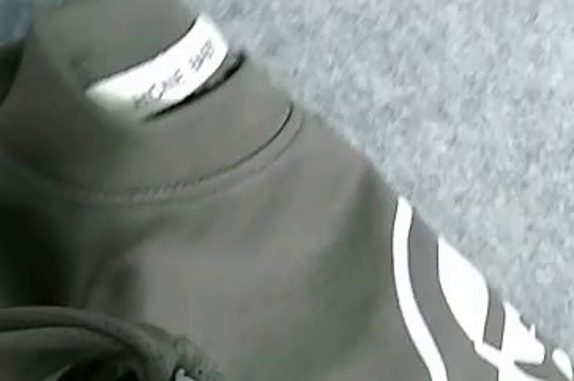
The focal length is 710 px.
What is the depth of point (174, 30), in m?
0.153
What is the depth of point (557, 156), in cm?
24.8
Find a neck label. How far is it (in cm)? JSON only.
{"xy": [155, 66], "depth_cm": 15.0}
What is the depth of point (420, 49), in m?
0.228
